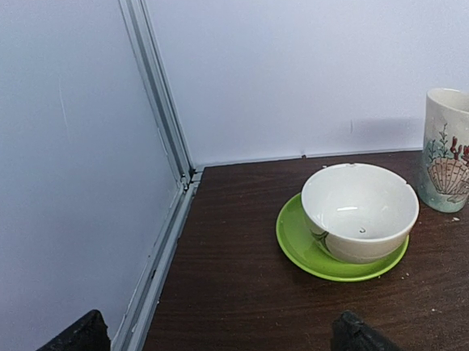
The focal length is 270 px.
Which half, top or bottom, does the shell-print mug occupy after the frame is given a three-quarter turn anticlockwise?
bottom
Suppose a robot drags the shell-print mug a little to the right. Relative to the image, is that toward the centre or away from the centre?
away from the centre
